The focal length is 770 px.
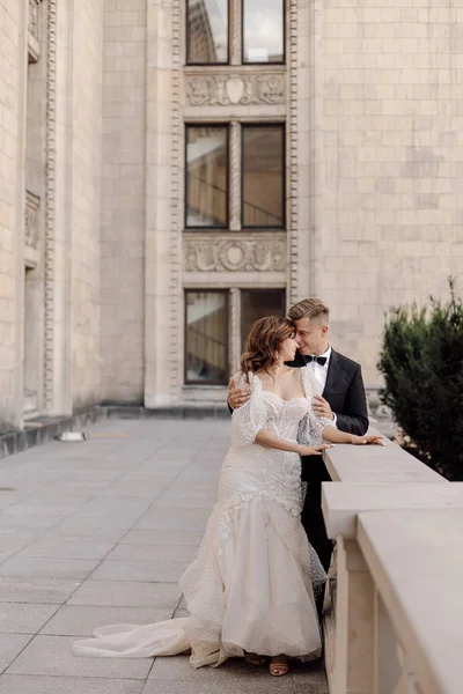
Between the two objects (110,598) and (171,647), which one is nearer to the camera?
(171,647)

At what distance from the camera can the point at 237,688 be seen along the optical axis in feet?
12.7

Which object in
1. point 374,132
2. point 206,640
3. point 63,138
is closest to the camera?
point 206,640

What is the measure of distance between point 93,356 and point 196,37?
9.27 metres

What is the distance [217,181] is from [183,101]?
232 centimetres

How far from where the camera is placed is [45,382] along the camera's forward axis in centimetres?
1706

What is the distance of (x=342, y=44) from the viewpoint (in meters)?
20.6

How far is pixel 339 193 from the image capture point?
67.5 ft

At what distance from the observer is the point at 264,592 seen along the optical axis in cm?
401

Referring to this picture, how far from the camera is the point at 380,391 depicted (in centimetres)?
1572

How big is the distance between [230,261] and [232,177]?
91.8 inches

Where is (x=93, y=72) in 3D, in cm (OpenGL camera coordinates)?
(-359, 714, -1989)

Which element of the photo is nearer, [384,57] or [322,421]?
[322,421]

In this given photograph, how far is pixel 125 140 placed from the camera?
2083 centimetres

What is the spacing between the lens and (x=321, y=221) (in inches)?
804

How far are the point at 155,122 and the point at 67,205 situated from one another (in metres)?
4.47

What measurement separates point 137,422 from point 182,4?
11.5 m

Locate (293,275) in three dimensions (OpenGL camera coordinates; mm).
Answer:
(1659, 1907, -20516)

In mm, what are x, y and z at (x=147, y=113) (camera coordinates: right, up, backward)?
(-2270, 6309, -20719)

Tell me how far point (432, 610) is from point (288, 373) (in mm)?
2930

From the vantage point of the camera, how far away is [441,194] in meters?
20.4

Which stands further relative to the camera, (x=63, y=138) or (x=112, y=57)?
(x=112, y=57)

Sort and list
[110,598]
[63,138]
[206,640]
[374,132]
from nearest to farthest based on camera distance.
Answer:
[206,640] → [110,598] → [63,138] → [374,132]
